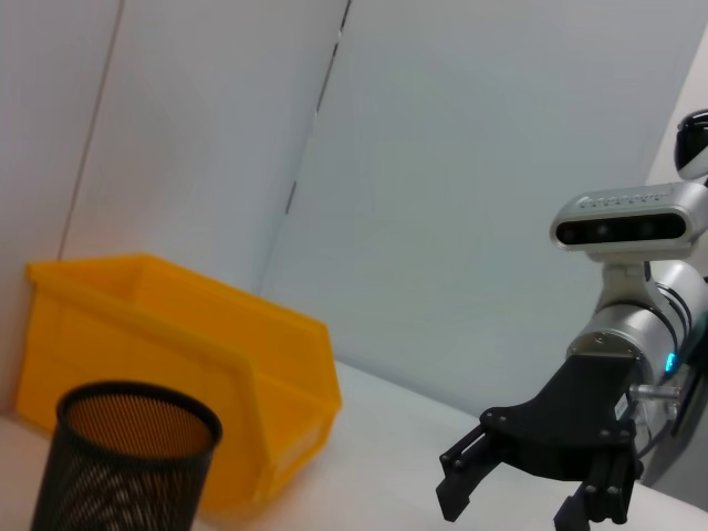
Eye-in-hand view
What depth would a depth sensor at the camera report for the bin at (177, 365)? Measure in centimeters. Return JSON.
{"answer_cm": 45.3}
How far is the spot at (585, 62) from me, looking through this camera? Measure in centimeters. Return JSON.
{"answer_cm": 77.1}
The spot at (319, 152) and the spot at (236, 125): which is further from the camera? Return JSON.
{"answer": "spot at (319, 152)"}
distance camera the spot at (551, 44)
Measure in centimeters. Return JSON.
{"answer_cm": 77.9}
Less than 100 centimeters between the lens and the spot at (293, 75)? Return JSON.
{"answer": true}
In the actual world, the spot at (585, 62) is how far from the bin at (177, 365)? Measure in centimeters. Return JSON.
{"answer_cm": 58.1}
